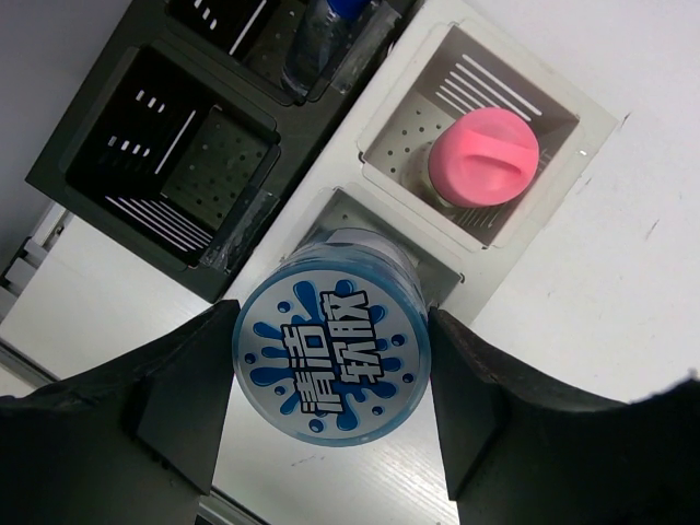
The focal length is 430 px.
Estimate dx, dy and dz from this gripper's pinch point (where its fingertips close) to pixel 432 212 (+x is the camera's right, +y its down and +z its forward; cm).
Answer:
(4.5, -4.2, 5.2)

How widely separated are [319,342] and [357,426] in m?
0.031

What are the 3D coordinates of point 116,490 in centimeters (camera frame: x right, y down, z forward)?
(-4.0, 3.8, 7.2)

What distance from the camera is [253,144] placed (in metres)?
0.303

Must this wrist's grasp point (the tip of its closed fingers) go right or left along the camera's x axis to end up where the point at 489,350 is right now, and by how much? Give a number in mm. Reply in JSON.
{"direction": "right", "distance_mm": 39}

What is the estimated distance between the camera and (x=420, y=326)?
0.419ft

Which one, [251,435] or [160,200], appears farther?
[251,435]

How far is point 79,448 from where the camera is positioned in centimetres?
6.1

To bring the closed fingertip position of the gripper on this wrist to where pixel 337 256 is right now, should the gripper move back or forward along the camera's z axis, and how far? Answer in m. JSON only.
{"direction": "back", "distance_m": 0.018}

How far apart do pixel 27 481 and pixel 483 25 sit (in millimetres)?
222

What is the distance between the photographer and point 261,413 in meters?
0.139

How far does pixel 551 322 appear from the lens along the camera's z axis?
0.340 metres

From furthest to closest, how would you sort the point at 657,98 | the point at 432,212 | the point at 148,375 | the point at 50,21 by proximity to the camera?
the point at 657,98
the point at 50,21
the point at 432,212
the point at 148,375

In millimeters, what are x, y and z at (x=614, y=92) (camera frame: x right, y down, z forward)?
(201, -132, 323)

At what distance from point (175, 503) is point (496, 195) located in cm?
15.8

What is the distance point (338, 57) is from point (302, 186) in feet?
0.200

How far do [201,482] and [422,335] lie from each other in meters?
0.072

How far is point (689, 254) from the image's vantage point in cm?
33.5

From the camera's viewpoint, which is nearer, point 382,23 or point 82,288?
point 382,23

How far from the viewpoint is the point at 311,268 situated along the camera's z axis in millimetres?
125

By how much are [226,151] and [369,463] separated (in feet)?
0.880

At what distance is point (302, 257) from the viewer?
13.8 cm

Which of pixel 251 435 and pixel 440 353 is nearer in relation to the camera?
pixel 440 353

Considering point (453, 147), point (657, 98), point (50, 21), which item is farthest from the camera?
point (657, 98)

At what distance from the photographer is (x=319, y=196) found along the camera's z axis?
0.201 meters

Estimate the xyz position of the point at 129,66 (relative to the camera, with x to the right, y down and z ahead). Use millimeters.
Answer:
(-101, -92, 195)

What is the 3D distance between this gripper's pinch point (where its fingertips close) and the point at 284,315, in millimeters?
24
